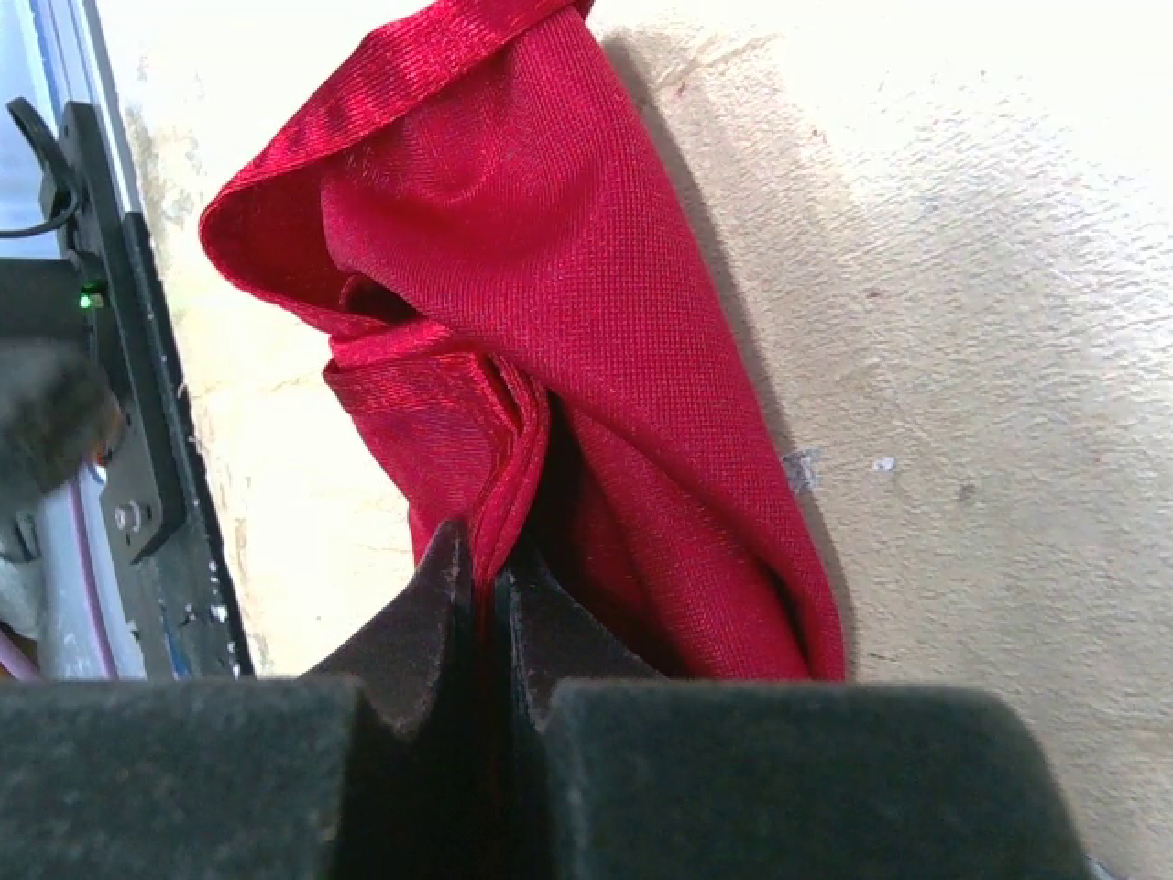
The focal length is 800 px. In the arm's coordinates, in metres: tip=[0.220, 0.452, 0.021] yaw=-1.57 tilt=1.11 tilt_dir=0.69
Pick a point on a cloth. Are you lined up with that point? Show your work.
Cloth: at (448, 215)
Where the gripper would land if it went straight down: (521, 527)
Offset right in the image ≈ 0.021 m, ignoring height (the point only appears left of the landing spot because of the viewpoint)
Offset up in the image ≈ 0.054 m
Image right, in the arm's axes = (cos(yaw), sin(yaw)) = (cos(-1.57), sin(-1.57)) = (0.001, -1.000)
Image up, in the arm's axes = (-sin(yaw), cos(yaw)) = (1.000, 0.001)
Move = offset right * image right + offset up * image up = 0.021 * (0.001, -1.000) + 0.054 * (1.000, 0.001) = (0.054, -0.021) m
New position = tip + move = (0.220, 0.452) + (0.054, -0.021) = (0.274, 0.431) m
Distance to move = sqrt(0.054^2 + (-0.021)^2) = 0.058 m
Lined up (within 0.02 m)? 0.058 >= 0.02, so no
